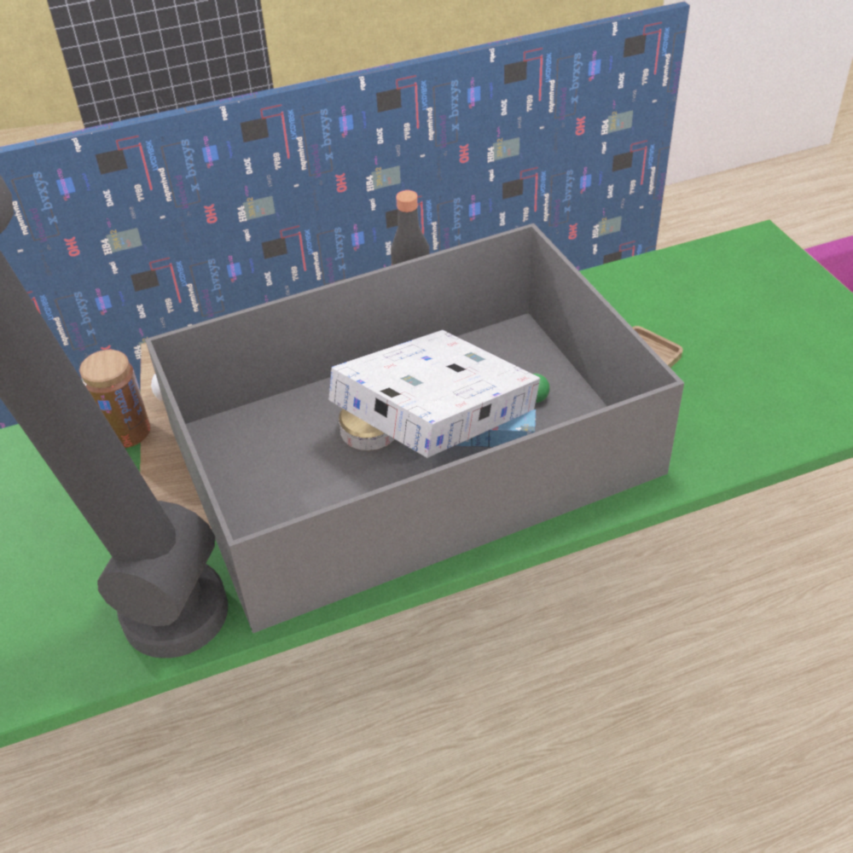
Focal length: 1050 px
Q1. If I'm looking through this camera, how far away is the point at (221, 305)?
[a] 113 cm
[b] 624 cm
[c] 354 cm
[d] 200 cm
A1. d

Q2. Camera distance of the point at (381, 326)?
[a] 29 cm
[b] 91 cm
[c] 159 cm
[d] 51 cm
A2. c

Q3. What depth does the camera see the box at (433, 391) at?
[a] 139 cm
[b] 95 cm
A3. a

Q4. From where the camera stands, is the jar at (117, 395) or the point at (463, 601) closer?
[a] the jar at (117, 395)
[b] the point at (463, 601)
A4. a

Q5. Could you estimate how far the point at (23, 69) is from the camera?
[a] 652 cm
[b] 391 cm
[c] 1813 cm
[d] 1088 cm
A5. b

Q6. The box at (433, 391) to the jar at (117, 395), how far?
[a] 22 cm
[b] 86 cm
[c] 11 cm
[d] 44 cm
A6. d

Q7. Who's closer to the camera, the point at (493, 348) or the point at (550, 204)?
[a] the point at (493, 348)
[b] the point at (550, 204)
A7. a

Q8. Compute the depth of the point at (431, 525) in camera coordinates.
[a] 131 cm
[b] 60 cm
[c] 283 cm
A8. a

